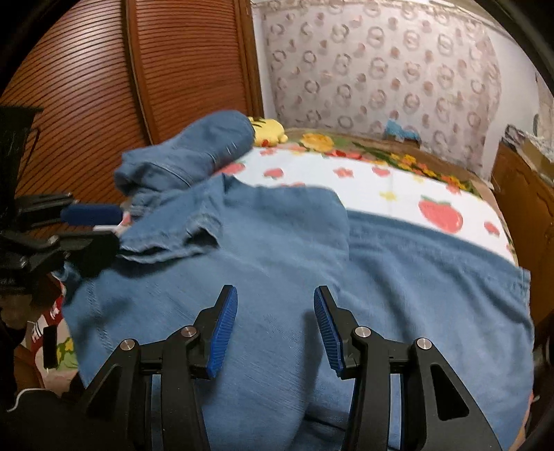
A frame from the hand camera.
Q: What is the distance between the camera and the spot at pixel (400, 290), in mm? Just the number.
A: 157
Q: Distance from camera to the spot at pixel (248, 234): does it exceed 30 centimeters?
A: Nope.
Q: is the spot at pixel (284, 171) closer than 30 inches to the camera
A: Yep.
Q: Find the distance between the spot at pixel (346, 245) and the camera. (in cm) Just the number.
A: 19.6
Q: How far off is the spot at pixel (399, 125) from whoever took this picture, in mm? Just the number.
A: 1513
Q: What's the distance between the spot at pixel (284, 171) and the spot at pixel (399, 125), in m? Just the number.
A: 1.828
